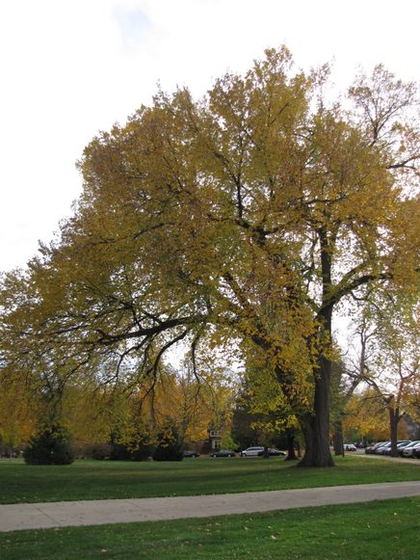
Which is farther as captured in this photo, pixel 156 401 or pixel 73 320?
pixel 156 401

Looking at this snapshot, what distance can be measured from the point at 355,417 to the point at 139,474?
23.5m

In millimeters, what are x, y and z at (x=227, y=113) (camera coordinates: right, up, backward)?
(544, 5097, -15840)

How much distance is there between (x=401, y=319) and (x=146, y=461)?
29.3 meters

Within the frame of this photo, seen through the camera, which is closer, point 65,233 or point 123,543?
point 123,543

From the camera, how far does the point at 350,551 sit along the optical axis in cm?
693

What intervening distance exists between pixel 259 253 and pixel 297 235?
7.66ft

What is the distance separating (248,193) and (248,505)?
966cm

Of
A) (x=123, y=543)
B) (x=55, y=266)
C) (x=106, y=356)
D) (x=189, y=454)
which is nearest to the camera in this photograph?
(x=123, y=543)

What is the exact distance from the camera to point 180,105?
53.4 ft

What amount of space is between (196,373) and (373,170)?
32.0 feet

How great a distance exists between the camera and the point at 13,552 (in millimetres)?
6838

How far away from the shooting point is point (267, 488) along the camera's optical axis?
1435 cm

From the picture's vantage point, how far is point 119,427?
61.2 ft

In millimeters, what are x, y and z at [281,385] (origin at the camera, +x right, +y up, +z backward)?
(2306, -3374, -16664)

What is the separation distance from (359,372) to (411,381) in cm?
469

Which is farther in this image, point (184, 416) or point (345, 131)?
point (184, 416)

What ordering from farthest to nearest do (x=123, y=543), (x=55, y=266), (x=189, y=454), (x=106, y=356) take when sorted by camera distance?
(x=189, y=454), (x=106, y=356), (x=55, y=266), (x=123, y=543)

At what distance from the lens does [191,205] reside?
14388mm

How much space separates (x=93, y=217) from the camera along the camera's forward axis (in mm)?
16022

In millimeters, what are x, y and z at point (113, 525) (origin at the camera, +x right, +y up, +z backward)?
(-1666, -4225, -8915)

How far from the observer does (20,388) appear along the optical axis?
16523 millimetres

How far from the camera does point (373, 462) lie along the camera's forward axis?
2928 centimetres
